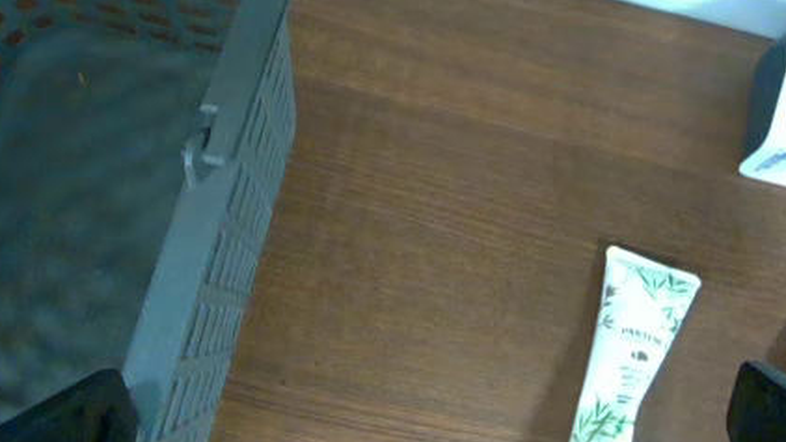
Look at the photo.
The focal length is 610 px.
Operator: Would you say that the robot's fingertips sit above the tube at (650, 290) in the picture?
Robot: no
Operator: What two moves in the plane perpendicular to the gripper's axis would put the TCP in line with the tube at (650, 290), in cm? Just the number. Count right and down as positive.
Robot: 17.1, 21.5
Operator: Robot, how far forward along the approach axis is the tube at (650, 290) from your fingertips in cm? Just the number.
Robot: 32.9
